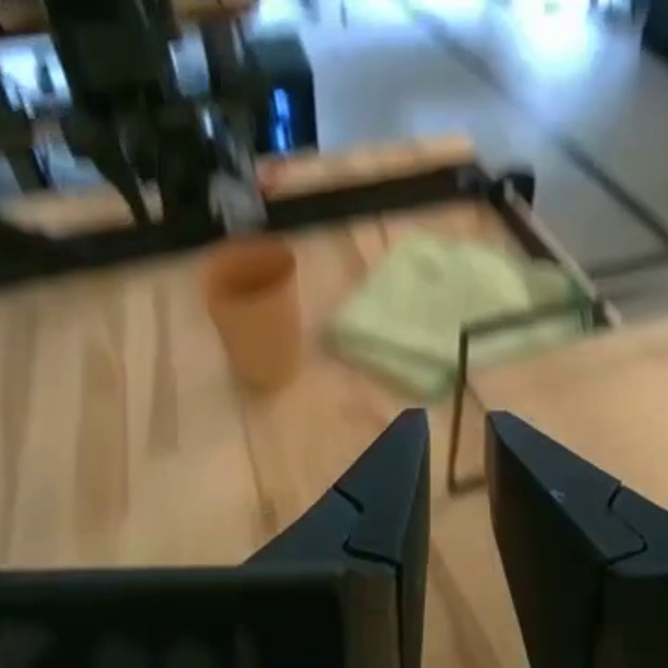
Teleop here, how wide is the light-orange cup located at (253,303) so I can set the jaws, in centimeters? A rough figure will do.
It's about 7 cm across.

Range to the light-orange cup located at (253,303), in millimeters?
The camera is 495 mm from the light-orange cup located at (253,303).

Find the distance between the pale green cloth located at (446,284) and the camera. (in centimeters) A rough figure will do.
It's 65 cm away.

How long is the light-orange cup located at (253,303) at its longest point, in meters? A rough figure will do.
Estimated 0.14 m.

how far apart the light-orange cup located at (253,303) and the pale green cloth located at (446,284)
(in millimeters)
Around 228 mm, point to point.

